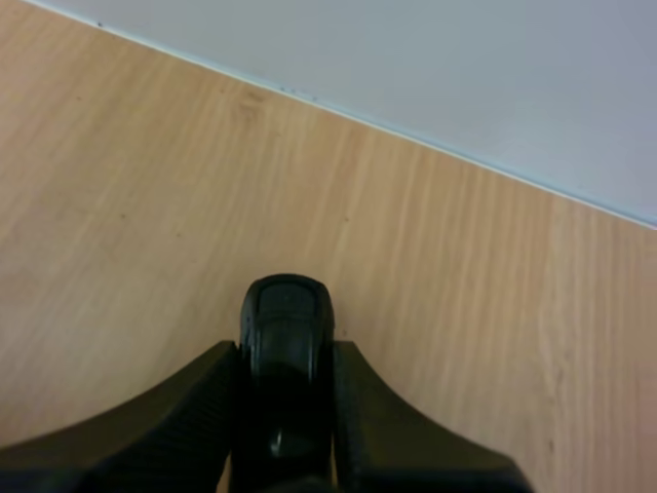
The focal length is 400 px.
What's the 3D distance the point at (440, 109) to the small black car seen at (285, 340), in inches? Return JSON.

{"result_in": 4.0}

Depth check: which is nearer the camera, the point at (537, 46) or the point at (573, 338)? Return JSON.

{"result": "point at (537, 46)"}

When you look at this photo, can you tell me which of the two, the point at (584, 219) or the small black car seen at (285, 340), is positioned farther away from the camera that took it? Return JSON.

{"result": "point at (584, 219)"}

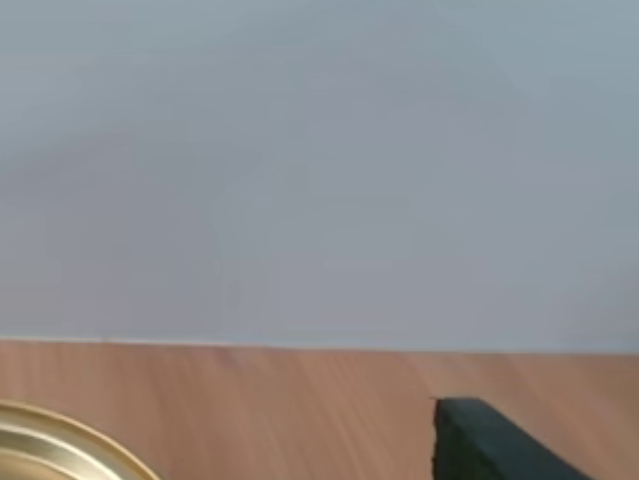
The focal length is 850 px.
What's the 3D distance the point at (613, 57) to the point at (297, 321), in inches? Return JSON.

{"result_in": 9.9}

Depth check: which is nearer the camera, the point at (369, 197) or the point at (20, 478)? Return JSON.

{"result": "point at (20, 478)"}

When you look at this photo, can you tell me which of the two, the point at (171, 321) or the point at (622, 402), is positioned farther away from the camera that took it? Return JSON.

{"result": "point at (622, 402)"}

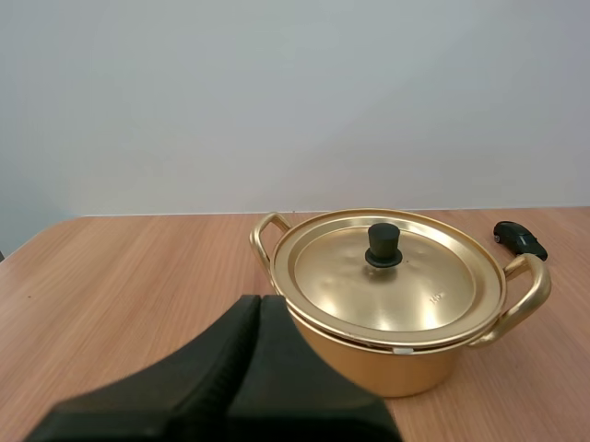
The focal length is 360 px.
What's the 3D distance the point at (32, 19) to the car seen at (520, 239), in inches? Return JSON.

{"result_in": 23.1}

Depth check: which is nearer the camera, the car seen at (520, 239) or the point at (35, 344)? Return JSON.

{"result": "point at (35, 344)"}

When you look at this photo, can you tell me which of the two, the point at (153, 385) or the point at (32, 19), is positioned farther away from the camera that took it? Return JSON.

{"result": "point at (32, 19)"}

